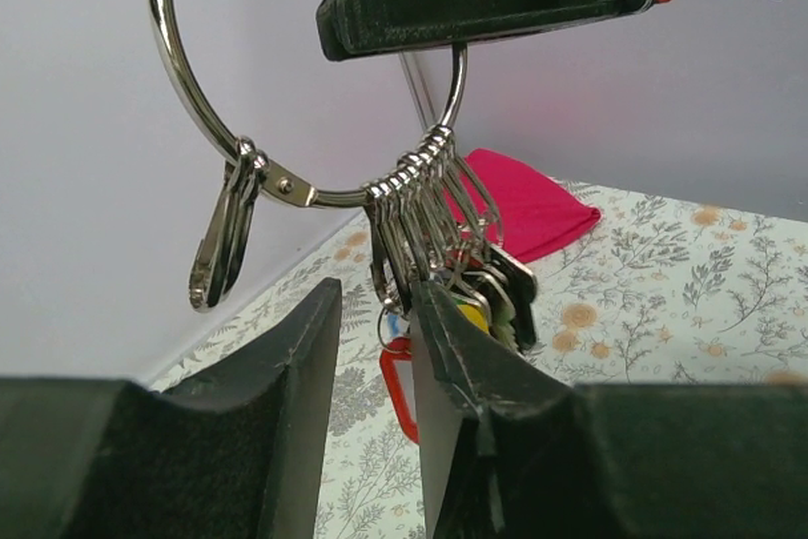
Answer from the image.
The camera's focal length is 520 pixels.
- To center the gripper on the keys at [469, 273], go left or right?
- Right
